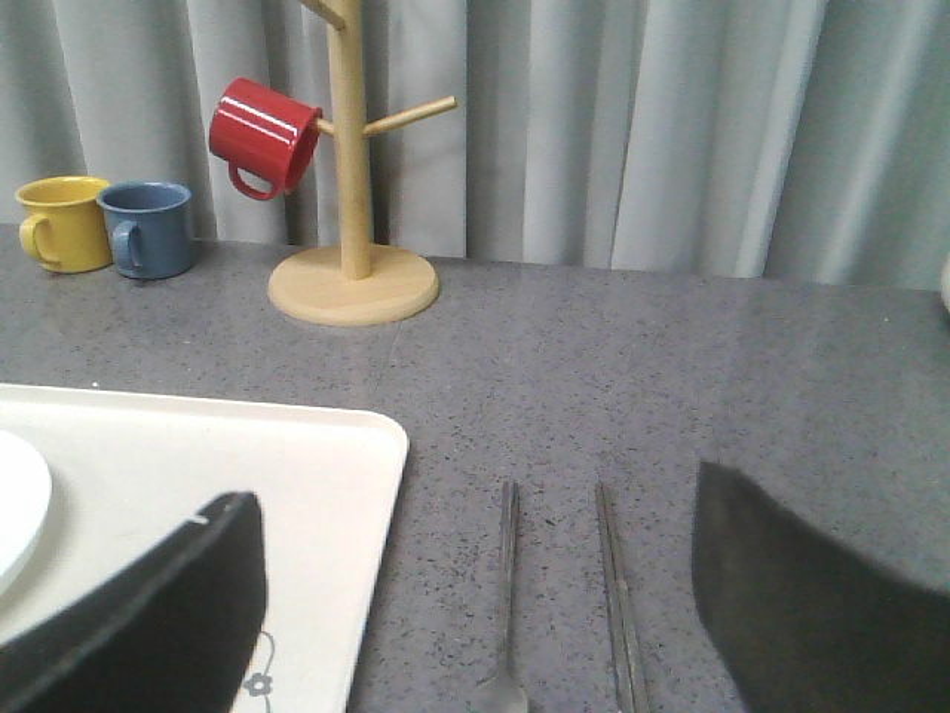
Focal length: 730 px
In tool terms, how much left/right and up/down until the tool tip points at the spoon at <490, 691>? Give it in m. Answer: right 0.005 m, then down 0.186 m
Forward gap along the gripper's pointing direction between gripper tips and the spoon at <490, 691>? Give it in m. Answer: 0.150 m
Checking alignment with the tray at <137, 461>: does the arm go left or right? Answer: left
Estimate the distance between the camera and the tray. Give it in m. Answer: 0.439 m
